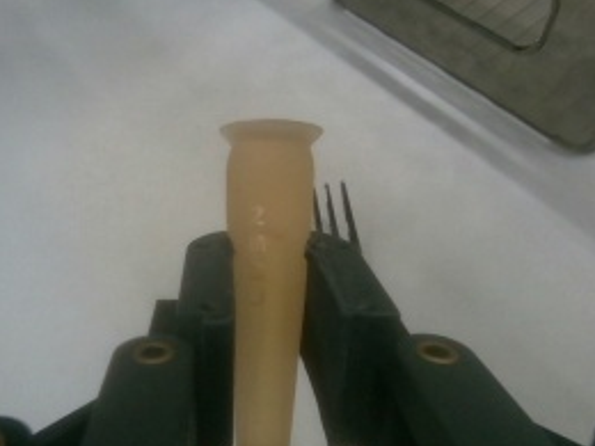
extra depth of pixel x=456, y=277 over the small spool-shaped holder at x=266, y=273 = 10.7 cm
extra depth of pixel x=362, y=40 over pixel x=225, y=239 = 16.7 cm
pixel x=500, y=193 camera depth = 20.8 cm
